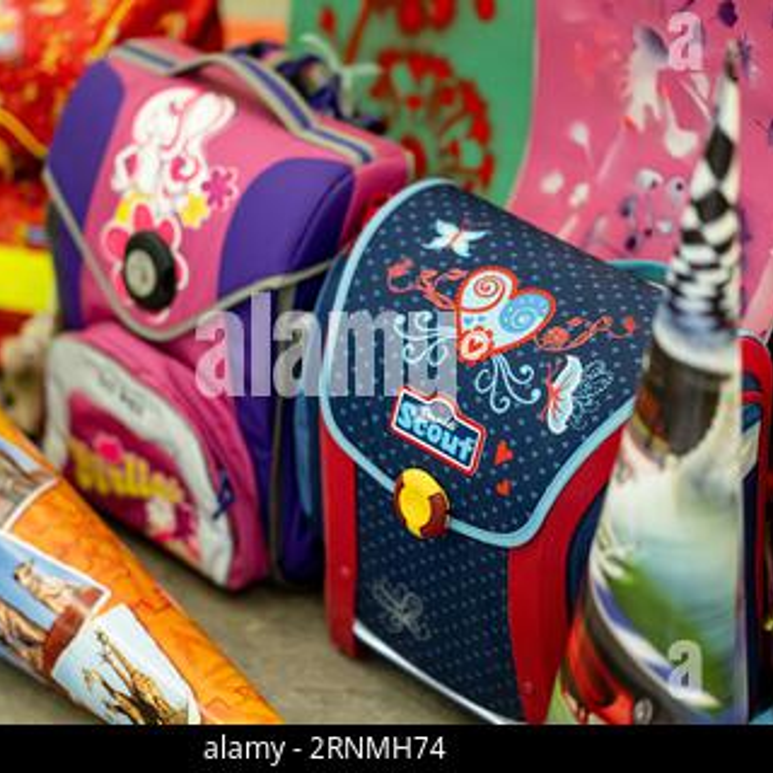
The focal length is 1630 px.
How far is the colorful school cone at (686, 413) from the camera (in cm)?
97.6
